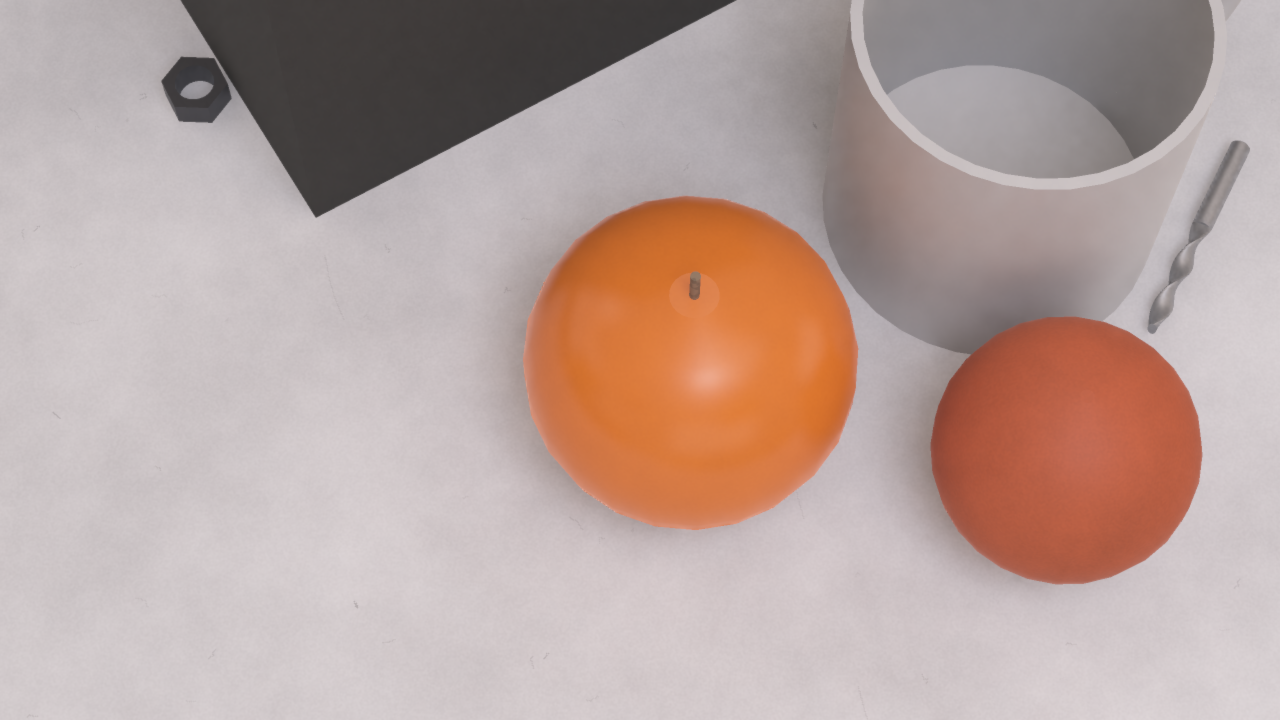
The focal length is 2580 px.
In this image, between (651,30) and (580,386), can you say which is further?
(651,30)

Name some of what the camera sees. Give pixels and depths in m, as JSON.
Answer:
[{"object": "nut", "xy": [192, 74], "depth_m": 0.721}, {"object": "ball", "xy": [1066, 450], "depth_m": 0.611}]

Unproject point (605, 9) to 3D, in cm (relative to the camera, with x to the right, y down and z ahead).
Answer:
(-0.9, -9.5, 69.9)

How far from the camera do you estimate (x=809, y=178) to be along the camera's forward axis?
0.713 metres

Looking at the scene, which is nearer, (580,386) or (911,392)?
(580,386)

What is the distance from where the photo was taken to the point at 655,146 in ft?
2.353

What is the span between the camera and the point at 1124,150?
713 mm

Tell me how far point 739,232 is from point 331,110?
4.55 inches

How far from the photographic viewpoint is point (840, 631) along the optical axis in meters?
0.659

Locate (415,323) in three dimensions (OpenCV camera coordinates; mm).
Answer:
(-60, -10, 694)

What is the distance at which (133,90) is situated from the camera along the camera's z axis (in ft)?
2.373

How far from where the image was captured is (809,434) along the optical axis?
622mm

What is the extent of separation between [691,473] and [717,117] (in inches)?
5.59

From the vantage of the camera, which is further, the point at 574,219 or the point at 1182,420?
the point at 574,219

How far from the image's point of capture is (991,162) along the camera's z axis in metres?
0.711

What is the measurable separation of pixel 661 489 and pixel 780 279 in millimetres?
58

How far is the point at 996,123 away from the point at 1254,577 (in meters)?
0.144

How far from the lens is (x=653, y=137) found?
28.28 inches
